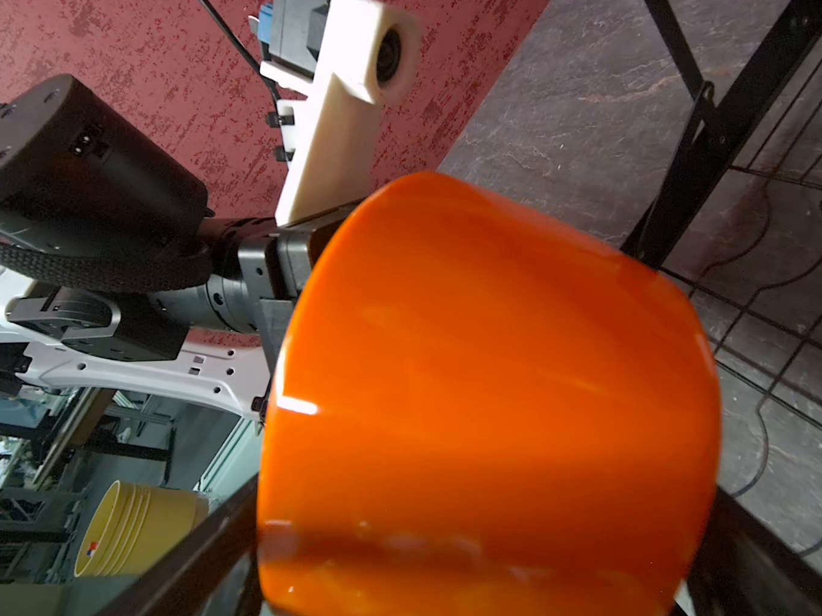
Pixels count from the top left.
Say the depth of the orange bowl at <492, 434>.
0.06m
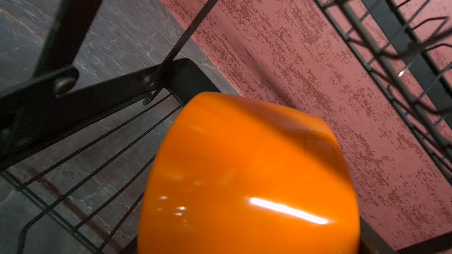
Say the depth of the orange bowl at <288, 230>.
0.06m
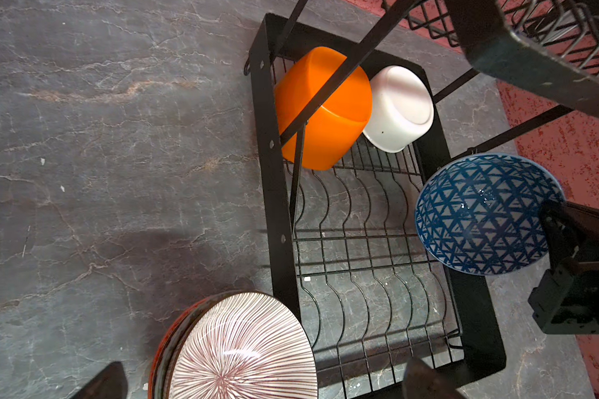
Say the depth of the white bowl at <402, 117>.
0.36m
